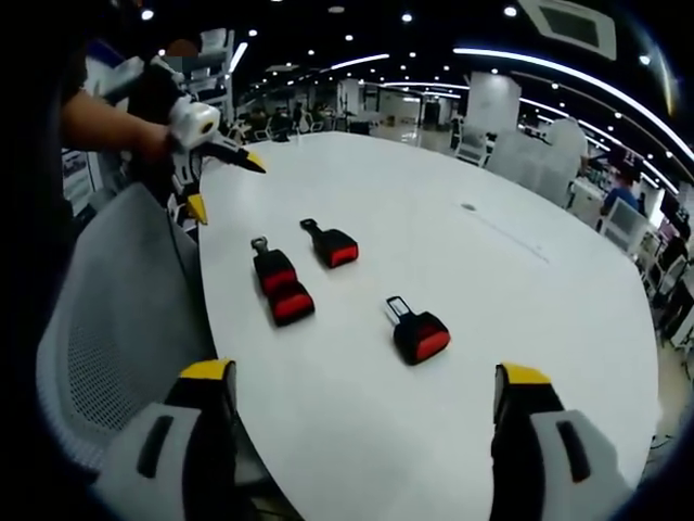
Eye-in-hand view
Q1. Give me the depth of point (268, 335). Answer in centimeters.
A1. roughly 24.4 centimeters

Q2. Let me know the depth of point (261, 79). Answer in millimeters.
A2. roughly 4015 millimeters

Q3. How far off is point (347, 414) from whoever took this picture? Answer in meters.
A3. roughly 0.179 meters

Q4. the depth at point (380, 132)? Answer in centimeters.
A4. roughly 472.2 centimeters

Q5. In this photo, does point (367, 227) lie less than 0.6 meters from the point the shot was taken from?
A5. yes

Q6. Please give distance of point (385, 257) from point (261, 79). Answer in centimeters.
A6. roughly 640.3 centimeters

